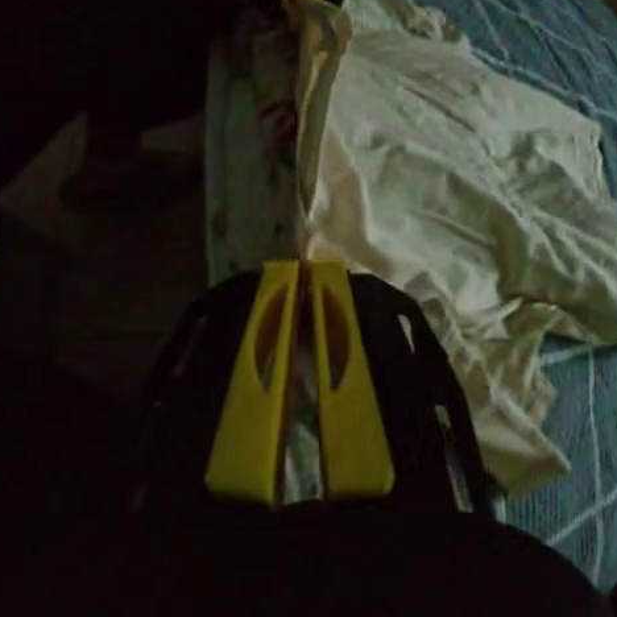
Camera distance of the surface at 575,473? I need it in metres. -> 0.335 metres
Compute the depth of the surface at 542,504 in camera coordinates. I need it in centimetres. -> 31.2 centimetres
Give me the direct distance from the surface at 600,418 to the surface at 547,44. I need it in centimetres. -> 67.2 centimetres
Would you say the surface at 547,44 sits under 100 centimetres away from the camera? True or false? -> true
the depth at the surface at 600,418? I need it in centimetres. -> 36.6 centimetres
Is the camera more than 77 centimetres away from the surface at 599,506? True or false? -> false
